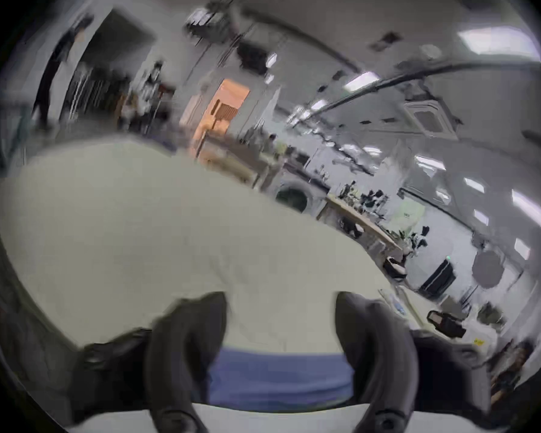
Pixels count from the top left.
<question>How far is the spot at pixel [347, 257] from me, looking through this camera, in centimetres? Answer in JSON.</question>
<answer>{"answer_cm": 102.9}</answer>
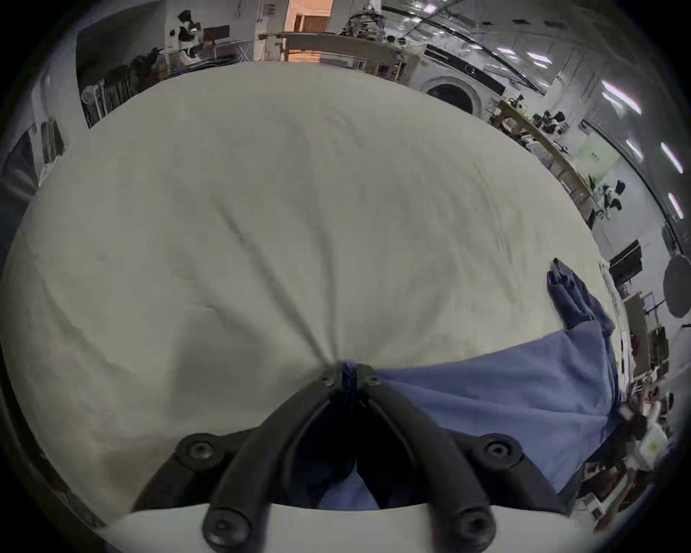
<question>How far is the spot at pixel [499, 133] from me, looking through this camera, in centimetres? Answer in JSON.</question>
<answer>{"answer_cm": 59.5}</answer>
